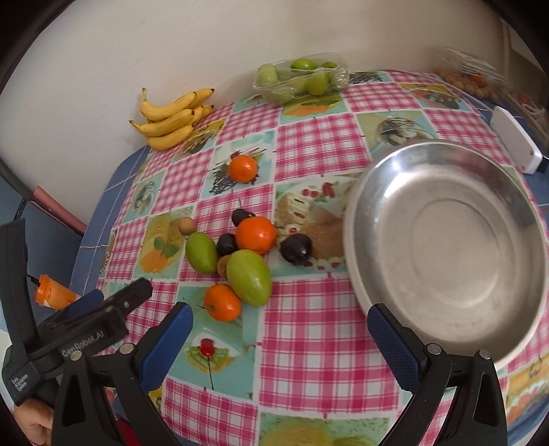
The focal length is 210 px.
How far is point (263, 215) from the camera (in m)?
0.245
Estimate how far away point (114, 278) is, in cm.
30.9
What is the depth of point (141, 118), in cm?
47.0
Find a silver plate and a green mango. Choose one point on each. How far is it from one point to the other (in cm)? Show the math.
Silver plate: pixel (445, 240), depth ≈ 15.8 cm
Green mango: pixel (248, 274), depth ≈ 17.7 cm
Gap across the image ≈ 18.9 cm
Depth gap = 17.7 - 15.8 = 1.9 cm
Straight-line distance = √(gap across the image² + depth gap²) = √(18.9² + 1.9²) = 19.0 cm
